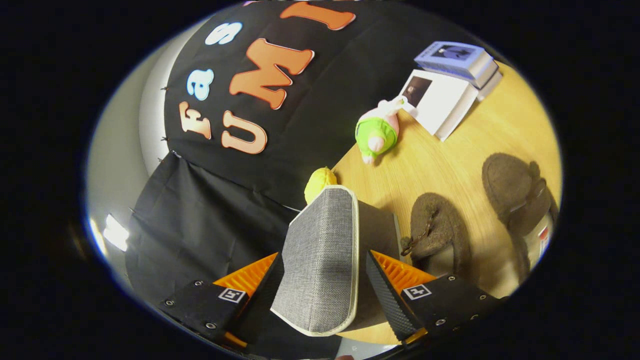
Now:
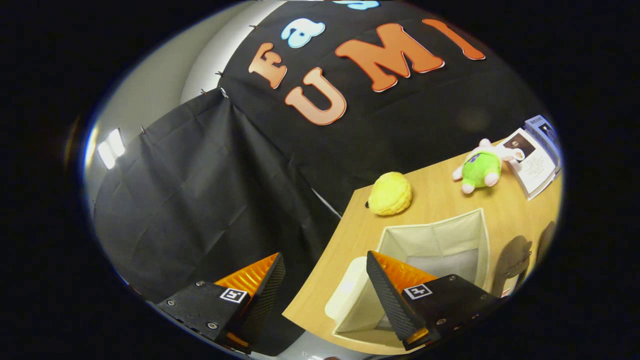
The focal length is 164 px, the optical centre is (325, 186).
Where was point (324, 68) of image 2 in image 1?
[231, 109]
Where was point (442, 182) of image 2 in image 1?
[359, 160]
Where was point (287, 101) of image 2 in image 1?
[224, 145]
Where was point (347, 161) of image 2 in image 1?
[293, 172]
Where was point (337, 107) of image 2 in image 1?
[259, 135]
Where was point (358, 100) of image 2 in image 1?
[269, 122]
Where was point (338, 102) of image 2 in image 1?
[257, 130]
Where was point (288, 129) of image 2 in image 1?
[237, 165]
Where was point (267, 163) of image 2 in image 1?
[235, 198]
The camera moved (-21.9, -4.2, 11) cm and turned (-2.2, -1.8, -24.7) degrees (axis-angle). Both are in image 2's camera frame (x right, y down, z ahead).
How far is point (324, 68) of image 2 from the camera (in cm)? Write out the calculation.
Same point in image 1: (231, 109)
Lens distortion: too large to triangulate
Depth by eye ≈ 53.9 cm
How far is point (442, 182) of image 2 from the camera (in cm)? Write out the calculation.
Same point in image 1: (359, 160)
Lens distortion: too large to triangulate
Depth by eye ≈ 48.0 cm
